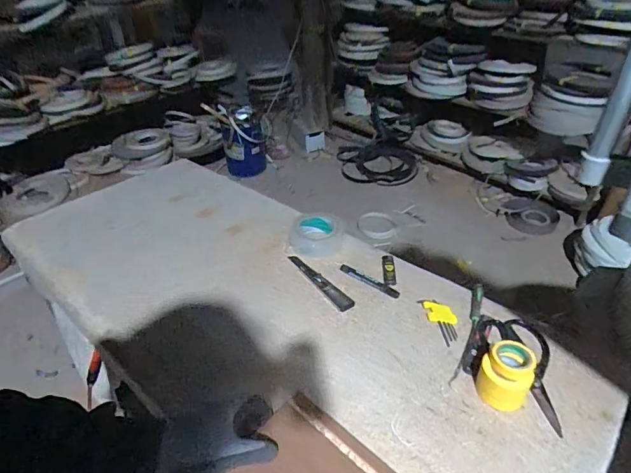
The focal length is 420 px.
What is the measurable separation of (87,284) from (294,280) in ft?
1.440

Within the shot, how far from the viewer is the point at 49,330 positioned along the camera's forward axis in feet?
6.838

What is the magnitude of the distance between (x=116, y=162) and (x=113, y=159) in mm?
36

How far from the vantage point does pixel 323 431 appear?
0.558 meters

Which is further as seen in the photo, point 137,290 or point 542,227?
point 542,227

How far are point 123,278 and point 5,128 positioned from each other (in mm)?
1148

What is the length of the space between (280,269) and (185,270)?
216 millimetres

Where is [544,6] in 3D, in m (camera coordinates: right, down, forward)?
(1.055, -1.061, 1.949)

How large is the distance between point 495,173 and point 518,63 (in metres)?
0.660

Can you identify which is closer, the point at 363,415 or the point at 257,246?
the point at 363,415

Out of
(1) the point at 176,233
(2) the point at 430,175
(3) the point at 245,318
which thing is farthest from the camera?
(2) the point at 430,175

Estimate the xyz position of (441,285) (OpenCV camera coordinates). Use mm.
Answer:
(235, 91, 788)

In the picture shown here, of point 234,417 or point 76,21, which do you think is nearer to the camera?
point 234,417

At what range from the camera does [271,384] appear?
0.648 metres

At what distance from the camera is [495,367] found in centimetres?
58.7

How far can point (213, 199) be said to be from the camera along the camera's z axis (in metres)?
1.097

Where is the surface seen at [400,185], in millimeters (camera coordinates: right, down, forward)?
(566, -337, 2816)

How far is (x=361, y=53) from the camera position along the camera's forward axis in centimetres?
258.9

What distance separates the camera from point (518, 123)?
2351mm

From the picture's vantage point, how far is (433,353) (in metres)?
0.679

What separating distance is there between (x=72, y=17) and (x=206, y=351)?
1.449m

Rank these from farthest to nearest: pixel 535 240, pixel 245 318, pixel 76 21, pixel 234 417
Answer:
1. pixel 535 240
2. pixel 76 21
3. pixel 245 318
4. pixel 234 417

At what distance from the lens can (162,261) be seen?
969 millimetres
